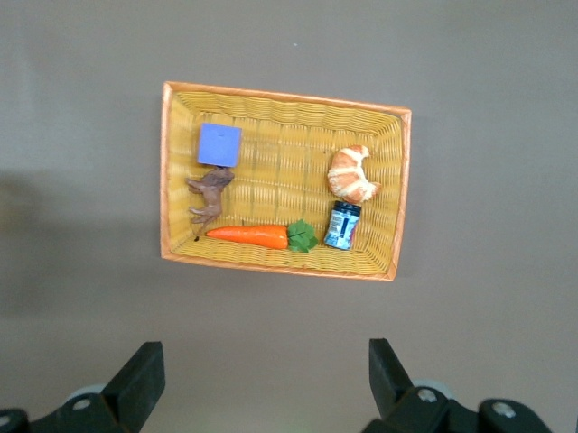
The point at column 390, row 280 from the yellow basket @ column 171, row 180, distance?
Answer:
15.7 inches or so.
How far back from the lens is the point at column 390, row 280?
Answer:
Its depth is about 23.3 inches.
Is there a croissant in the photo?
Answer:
Yes, there is.
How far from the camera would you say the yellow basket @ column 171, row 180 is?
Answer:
Roughly 22.1 inches.
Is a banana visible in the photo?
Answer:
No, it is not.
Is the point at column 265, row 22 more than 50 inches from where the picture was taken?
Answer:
no
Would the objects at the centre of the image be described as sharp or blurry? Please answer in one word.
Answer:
Sharp
